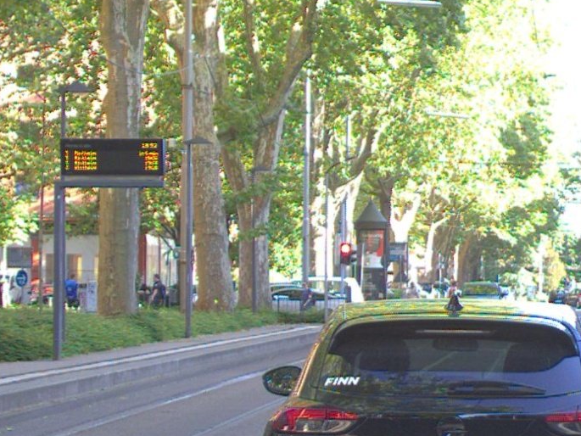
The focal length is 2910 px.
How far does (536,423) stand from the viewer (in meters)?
11.7

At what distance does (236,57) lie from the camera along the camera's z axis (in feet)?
262

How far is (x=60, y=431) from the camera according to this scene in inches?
1148

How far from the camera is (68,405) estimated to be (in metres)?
32.2

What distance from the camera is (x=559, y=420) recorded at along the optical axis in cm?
1177

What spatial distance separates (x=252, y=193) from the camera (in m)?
80.0
